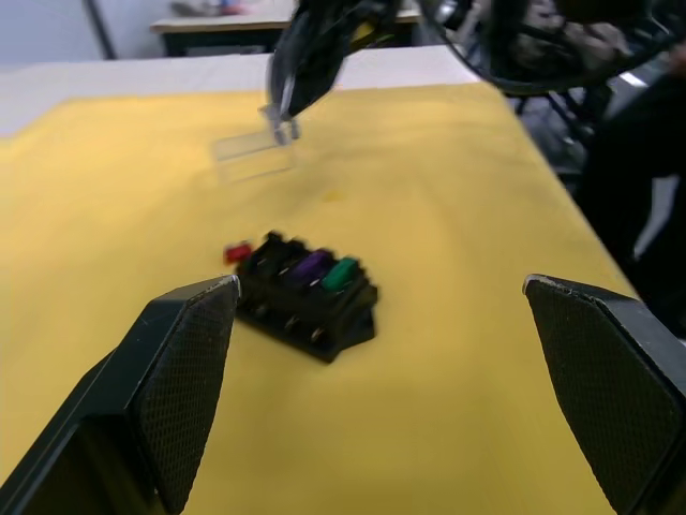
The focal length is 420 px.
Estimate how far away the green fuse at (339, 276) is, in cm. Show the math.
Physical span ≈ 1.9 cm
Endpoints: (326, 290), (356, 260)
Span in pixels = √((356 - 326)² + (290 - 260)²) = 42 px
Distance = focal length × physical span / span in pixels = 420 × 1.9 / 42 = 19.0 cm
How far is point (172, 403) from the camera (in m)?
0.065
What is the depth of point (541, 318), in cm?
9.6
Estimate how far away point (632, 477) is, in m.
0.065
